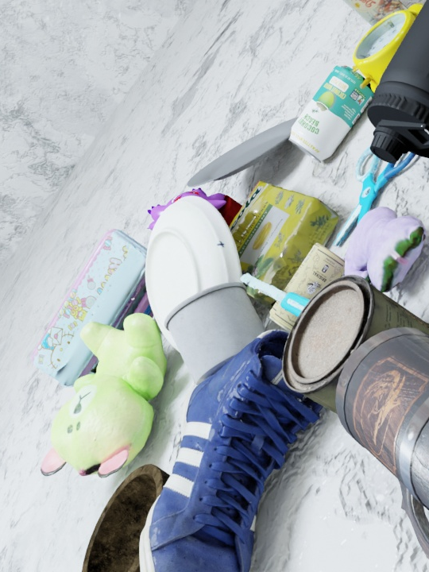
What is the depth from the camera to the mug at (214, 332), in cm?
68.9
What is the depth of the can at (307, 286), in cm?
65.6
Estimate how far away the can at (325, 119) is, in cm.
81.4
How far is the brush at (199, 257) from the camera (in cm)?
91.3
